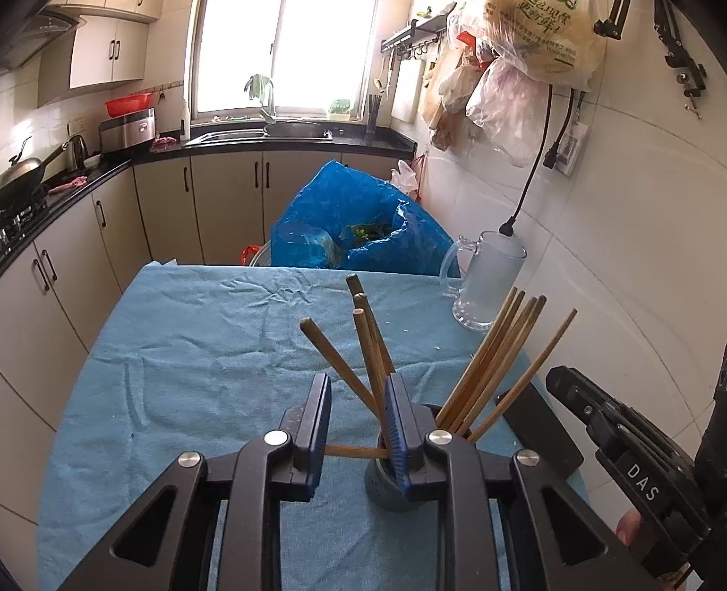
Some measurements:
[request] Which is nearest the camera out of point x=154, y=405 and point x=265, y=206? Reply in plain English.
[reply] Weighing point x=154, y=405 against point x=265, y=206 for camera distance, the nearer is point x=154, y=405.
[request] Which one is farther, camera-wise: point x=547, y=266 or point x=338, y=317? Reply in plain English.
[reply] Checking point x=547, y=266 against point x=338, y=317, the farther from the camera turns out to be point x=547, y=266.
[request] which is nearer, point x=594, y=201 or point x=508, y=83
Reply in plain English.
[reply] Depth-wise, of point x=594, y=201 and point x=508, y=83, the nearer is point x=594, y=201.
